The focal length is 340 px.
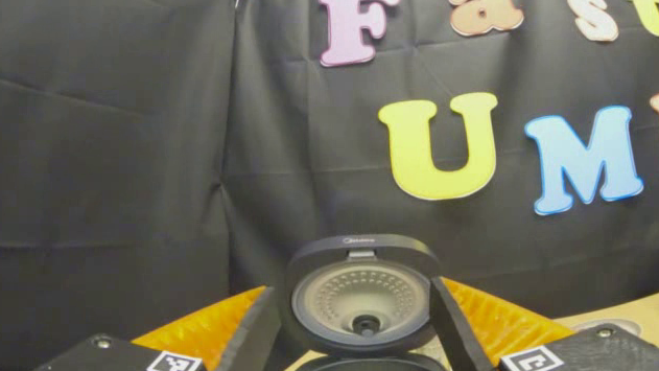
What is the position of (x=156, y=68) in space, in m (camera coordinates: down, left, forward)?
(-0.386, 0.561, 0.894)

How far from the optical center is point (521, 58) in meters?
0.86

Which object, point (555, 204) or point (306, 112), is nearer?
point (555, 204)

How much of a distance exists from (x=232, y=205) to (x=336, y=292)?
0.75m

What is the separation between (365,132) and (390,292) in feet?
2.15

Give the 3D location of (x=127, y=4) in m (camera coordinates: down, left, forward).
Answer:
(-0.591, 0.660, 0.760)

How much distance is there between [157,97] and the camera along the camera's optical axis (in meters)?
0.90

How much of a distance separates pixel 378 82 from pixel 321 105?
0.21 metres

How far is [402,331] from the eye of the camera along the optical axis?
45.4 centimetres

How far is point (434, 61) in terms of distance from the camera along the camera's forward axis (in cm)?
95.7

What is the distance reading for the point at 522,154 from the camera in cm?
84.5

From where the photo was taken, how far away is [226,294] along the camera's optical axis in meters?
1.06

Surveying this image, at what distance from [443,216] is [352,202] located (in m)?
0.27

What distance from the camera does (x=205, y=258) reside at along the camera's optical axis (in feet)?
3.35

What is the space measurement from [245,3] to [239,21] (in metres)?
0.12

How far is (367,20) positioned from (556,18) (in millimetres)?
708

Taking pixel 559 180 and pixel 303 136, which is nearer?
pixel 559 180

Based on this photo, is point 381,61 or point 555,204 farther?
point 381,61

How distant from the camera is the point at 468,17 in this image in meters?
0.94

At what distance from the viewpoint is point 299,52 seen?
3.653 ft

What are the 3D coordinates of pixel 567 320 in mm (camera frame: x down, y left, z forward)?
(510, -671, 732)
